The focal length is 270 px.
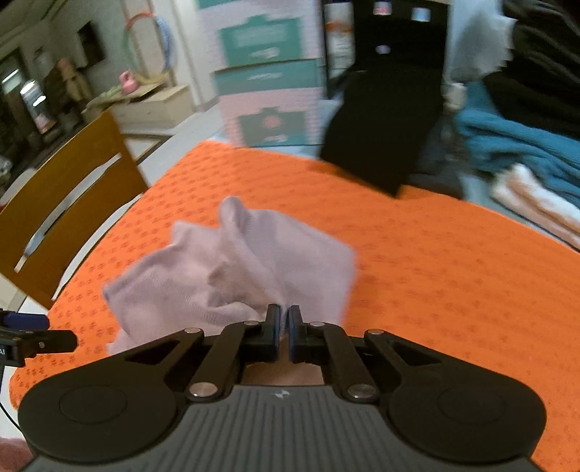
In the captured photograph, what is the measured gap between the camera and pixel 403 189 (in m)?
0.339

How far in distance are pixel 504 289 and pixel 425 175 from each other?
0.183 m

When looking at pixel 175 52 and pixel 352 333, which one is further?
pixel 175 52

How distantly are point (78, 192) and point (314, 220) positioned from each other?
0.518 m

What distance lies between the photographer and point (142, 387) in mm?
52

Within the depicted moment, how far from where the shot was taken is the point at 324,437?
4.2 centimetres

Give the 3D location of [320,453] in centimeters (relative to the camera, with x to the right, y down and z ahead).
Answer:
(0.6, 3.7, 3.8)

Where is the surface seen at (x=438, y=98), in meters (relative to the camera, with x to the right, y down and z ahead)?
(0.235, -0.228, 0.319)

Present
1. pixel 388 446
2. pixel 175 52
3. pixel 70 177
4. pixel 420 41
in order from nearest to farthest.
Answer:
pixel 388 446
pixel 70 177
pixel 420 41
pixel 175 52

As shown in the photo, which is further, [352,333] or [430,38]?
[430,38]

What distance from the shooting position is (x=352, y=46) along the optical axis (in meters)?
0.582

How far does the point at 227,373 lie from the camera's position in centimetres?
6.3

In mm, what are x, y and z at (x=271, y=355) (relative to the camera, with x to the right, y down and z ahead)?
(-5, 38, 89)

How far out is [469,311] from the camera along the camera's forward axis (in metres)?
0.227

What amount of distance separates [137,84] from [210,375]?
10.628ft

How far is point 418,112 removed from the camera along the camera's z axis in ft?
1.027

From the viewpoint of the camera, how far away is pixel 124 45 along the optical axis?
6.614 feet

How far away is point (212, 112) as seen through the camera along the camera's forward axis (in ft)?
7.875

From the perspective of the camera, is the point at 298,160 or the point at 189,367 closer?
the point at 189,367

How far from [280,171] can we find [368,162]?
0.431 feet

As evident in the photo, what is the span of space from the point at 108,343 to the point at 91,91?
14.508 ft

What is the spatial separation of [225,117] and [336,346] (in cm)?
41.6

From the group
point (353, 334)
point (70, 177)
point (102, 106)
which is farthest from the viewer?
point (102, 106)
